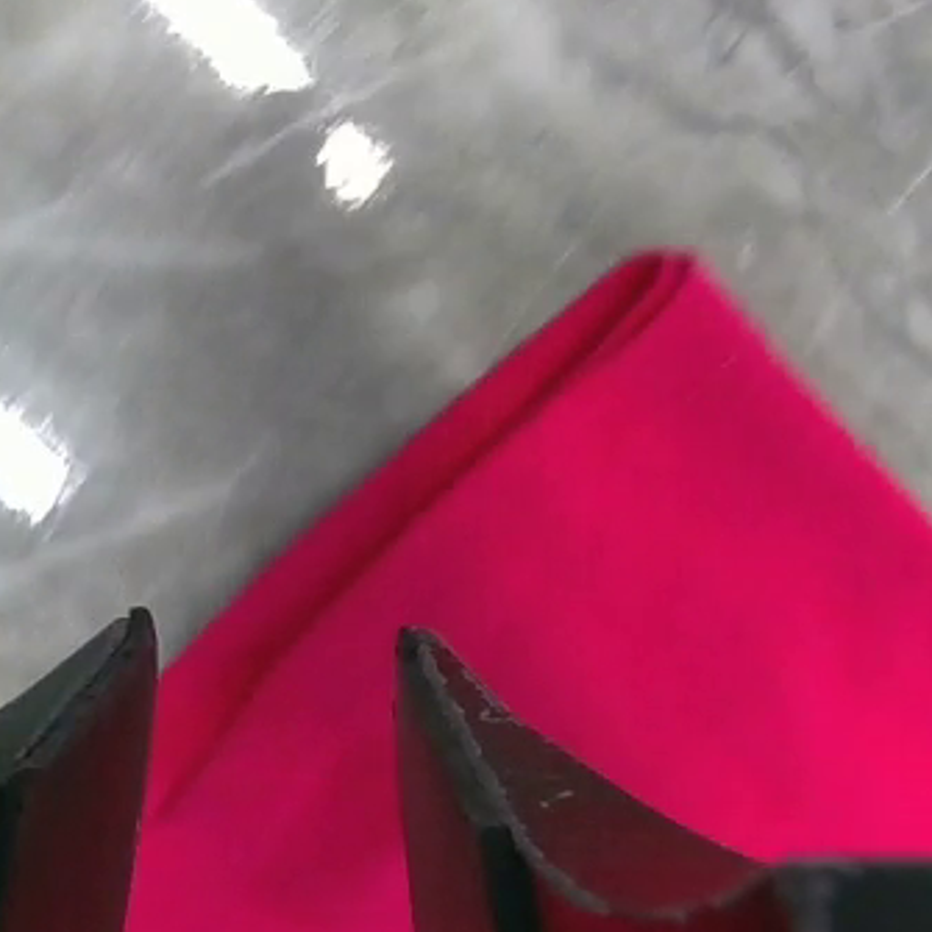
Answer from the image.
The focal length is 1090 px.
What is the separation between the fingertips and the cloth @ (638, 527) (inches)? No need to be exact. Spell it out.
Three inches

